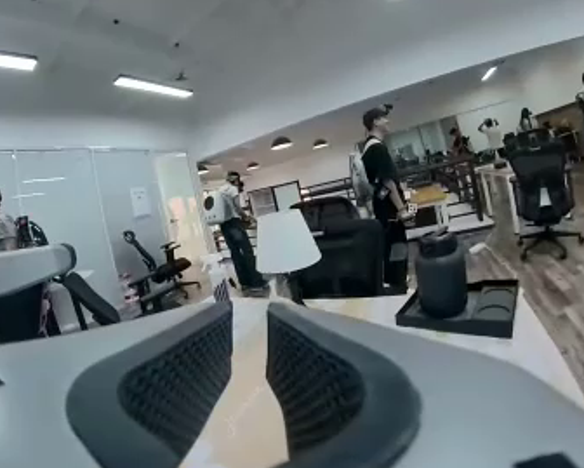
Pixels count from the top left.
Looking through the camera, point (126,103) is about 3.54 m away.
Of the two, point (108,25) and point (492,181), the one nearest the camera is point (108,25).
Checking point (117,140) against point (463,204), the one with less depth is point (117,140).
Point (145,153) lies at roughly 3.90 m from the camera.
